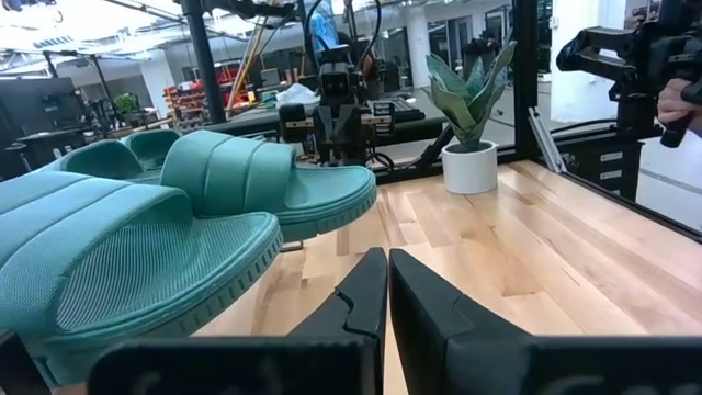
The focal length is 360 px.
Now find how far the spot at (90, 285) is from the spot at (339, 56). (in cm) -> approximately 48.5 cm
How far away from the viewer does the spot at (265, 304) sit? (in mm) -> approximately 356 mm
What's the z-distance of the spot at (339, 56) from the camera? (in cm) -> approximately 55.2 cm
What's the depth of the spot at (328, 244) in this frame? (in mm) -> approximately 441 mm
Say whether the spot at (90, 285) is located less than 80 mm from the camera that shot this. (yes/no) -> no
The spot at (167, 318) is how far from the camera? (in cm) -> approximately 14.4 cm
